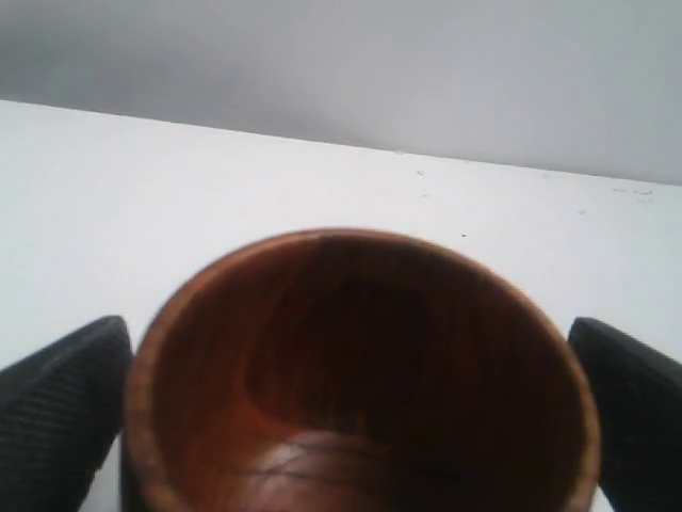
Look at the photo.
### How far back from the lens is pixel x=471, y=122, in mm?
Approx. 357 mm

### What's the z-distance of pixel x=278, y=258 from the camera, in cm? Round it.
Approx. 10 cm

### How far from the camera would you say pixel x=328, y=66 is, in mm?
Approx. 352 mm

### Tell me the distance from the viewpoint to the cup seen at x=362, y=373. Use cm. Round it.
Approx. 12 cm

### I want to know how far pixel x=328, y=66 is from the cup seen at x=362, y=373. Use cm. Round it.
Approx. 27 cm

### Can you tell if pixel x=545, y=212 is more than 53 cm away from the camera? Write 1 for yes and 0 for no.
0

